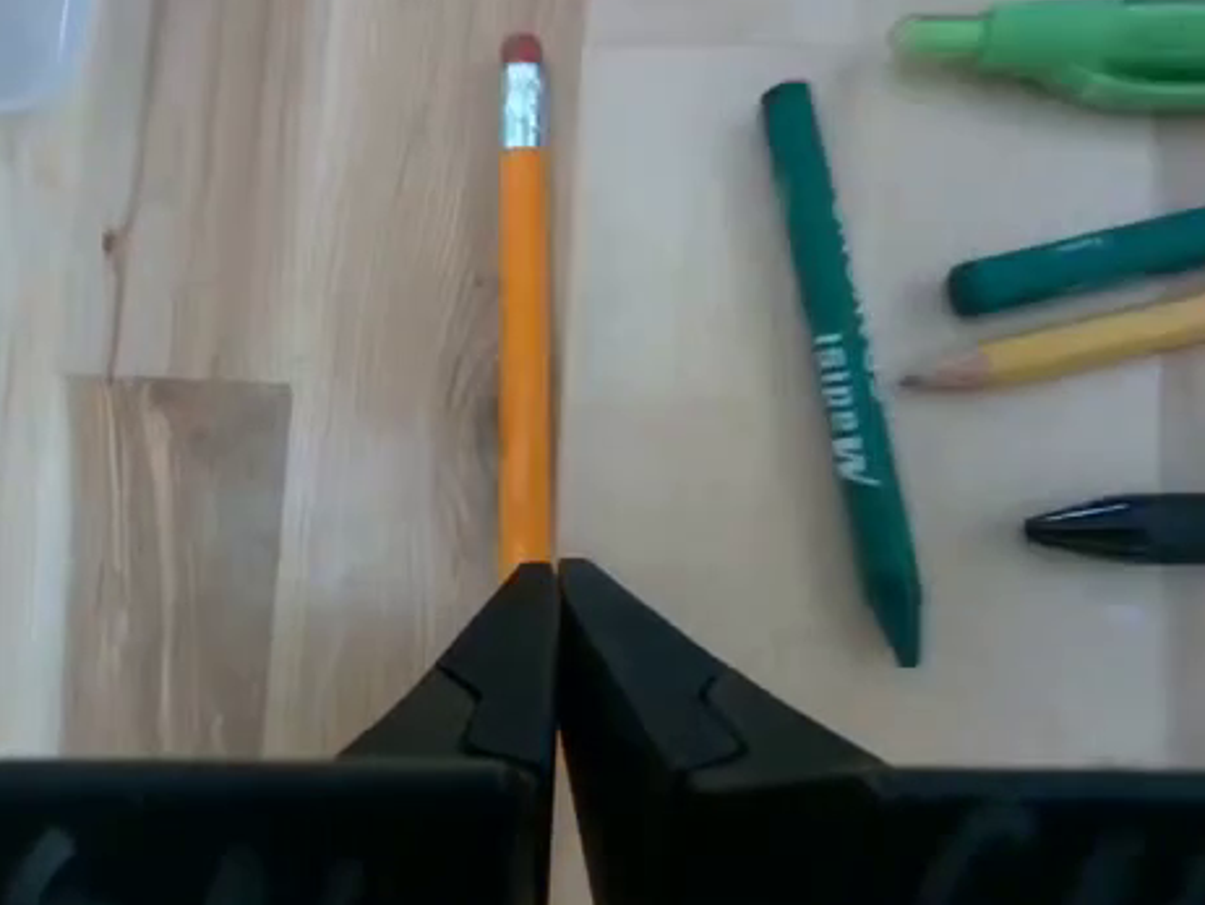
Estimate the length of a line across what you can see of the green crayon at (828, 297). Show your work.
True size ≈ 8.8 cm
Endpoints: (781, 84), (910, 665)
Apparent size = √((910 − 781)² + (665 − 84)²) = 595 px
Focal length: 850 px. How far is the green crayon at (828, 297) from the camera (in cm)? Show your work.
Distance from the camera = focal length × true size / apparent size = 850 × 8.8 / 595 = 12.6 cm
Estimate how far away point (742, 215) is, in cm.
13.1
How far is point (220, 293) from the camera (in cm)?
14.0
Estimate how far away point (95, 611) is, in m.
0.136
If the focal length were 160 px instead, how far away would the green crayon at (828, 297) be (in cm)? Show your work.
Distance from the camera = focal length × true size / apparent size = 160 × 8.8 / 595 = 2.4 cm
